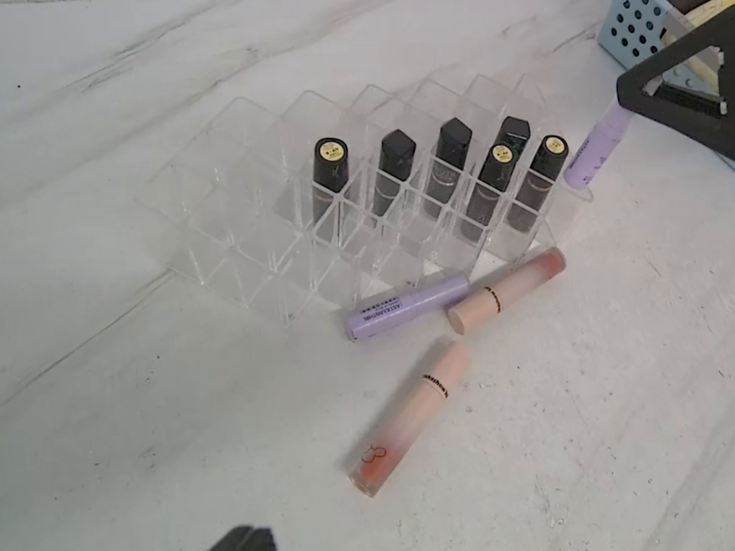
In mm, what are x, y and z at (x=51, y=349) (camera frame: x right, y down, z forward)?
(-156, 33, 347)

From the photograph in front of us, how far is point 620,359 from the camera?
0.364 m

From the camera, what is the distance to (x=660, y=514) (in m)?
0.324

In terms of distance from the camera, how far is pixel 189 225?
1.253ft

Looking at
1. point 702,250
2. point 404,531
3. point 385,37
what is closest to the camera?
point 404,531

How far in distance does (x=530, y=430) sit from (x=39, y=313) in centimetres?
27.7

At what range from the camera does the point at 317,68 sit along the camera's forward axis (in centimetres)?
45.2

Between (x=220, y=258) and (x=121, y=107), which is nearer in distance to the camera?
(x=220, y=258)

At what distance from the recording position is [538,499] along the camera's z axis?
0.325 meters

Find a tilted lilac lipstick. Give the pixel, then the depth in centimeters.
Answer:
[594, 148], 25.9 centimeters

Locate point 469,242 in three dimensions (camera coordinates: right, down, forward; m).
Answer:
(0.073, -0.022, 0.388)

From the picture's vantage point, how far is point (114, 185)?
39.3 cm

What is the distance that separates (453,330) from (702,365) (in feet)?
0.603

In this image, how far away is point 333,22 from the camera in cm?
47.6

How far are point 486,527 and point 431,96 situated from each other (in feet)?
0.982

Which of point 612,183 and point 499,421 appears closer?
point 499,421

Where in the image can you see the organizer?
(235, 207)

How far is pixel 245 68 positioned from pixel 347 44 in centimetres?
8.2

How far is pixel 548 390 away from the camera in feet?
1.156
